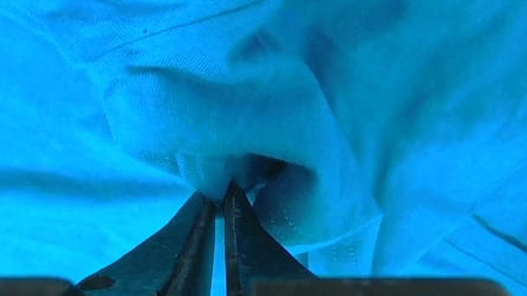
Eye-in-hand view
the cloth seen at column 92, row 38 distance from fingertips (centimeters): 6.1
